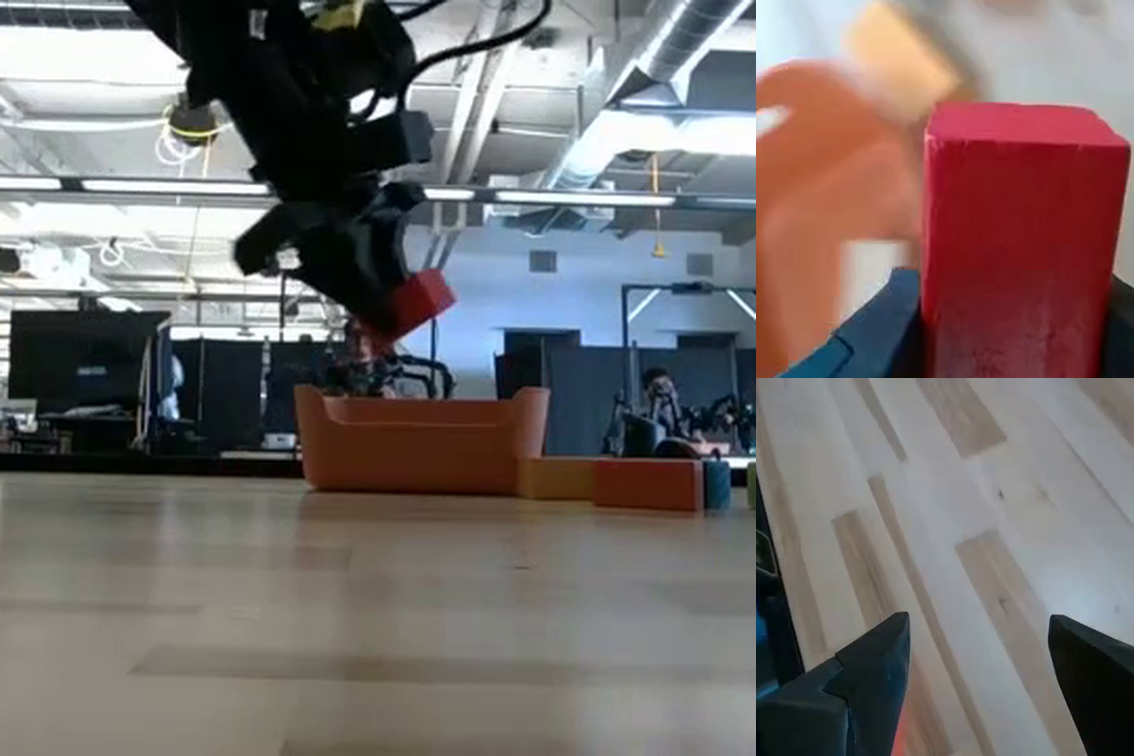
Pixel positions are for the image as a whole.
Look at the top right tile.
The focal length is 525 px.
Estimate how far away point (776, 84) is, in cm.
21.6
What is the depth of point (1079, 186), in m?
0.073
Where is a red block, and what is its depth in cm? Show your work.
Pixel: (1020, 278)
Opposite edges: (922, 281), (1109, 286)
Size in the image = sqrt((1109 - 922)**2 + (286 - 281)**2) = 187 px
Real size ~ 2.8 cm
Depth = focal length * real size / size in the image = 525 * 2.8 / 187 = 7.9 cm
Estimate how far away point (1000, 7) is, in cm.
24.5
